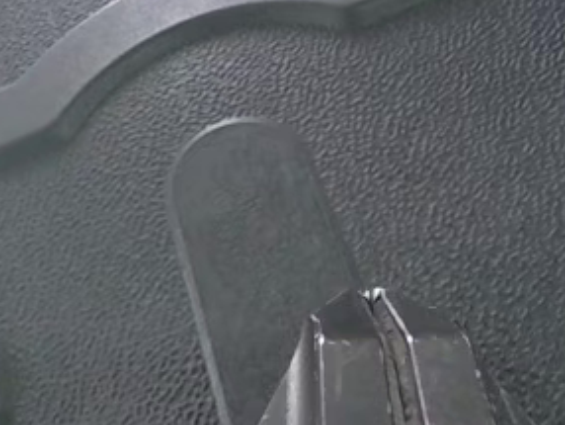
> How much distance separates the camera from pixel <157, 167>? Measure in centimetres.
around 13.8cm
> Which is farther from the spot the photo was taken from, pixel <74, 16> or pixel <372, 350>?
pixel <74, 16>
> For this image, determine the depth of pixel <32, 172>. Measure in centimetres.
around 14.5cm
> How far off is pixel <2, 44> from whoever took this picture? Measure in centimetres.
around 16.8cm
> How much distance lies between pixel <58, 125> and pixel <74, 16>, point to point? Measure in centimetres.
around 3.1cm
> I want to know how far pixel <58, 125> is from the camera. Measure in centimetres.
around 14.8cm
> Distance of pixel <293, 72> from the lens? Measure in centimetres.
around 14.3cm
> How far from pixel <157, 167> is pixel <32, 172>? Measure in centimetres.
around 2.5cm
